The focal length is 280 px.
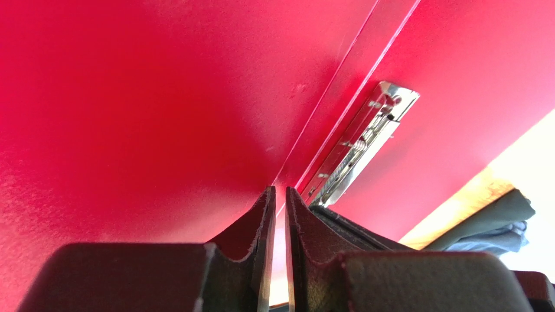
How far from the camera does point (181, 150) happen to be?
100mm

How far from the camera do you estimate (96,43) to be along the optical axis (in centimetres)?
6.7

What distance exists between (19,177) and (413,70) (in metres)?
0.16

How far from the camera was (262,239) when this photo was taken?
82 mm

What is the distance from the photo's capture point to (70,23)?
6.3cm

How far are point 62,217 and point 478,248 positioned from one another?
0.58 metres

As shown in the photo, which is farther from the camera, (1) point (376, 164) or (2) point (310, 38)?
(1) point (376, 164)

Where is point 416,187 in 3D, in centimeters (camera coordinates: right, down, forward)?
(11.9, 2.6, 24.7)

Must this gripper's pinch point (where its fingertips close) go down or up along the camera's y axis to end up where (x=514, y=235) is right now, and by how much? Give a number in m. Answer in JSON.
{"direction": "down", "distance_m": 0.106}

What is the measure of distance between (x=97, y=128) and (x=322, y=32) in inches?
3.02

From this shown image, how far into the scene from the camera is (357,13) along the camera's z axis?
0.10 meters

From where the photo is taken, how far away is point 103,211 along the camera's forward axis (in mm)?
100

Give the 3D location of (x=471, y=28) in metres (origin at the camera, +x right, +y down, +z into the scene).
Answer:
(0.091, -0.062, 0.132)

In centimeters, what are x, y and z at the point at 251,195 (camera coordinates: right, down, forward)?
(-1.5, 1.8, 14.3)

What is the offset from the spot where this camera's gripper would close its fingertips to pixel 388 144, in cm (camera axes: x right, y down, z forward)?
(6.7, -2.8, 2.5)

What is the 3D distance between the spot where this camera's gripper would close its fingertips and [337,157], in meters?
0.04

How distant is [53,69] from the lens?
0.219 ft

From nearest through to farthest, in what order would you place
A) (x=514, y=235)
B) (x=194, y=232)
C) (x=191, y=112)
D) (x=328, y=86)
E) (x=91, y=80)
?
(x=91, y=80), (x=191, y=112), (x=328, y=86), (x=194, y=232), (x=514, y=235)

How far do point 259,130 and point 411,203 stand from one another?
0.21 metres

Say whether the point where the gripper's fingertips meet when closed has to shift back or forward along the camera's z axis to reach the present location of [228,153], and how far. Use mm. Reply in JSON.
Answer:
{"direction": "back", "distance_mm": 37}

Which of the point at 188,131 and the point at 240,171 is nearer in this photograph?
the point at 188,131

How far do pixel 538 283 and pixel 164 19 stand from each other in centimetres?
18.2

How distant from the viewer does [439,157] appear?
221 millimetres

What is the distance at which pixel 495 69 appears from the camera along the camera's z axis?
0.546ft

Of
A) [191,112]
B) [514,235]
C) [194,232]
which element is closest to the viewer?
[191,112]

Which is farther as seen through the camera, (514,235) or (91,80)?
(514,235)

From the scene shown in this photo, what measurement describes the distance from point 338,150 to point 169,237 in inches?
3.76
